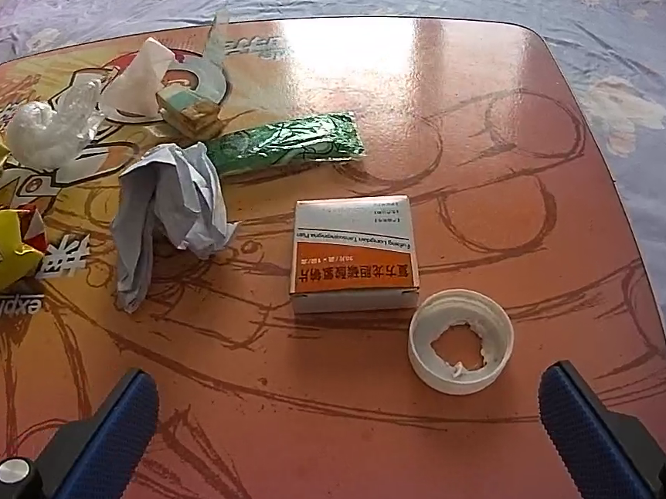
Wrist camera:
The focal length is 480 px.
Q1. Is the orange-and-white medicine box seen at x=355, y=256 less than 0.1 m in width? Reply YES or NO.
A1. YES

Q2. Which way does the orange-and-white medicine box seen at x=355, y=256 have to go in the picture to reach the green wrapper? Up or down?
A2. up

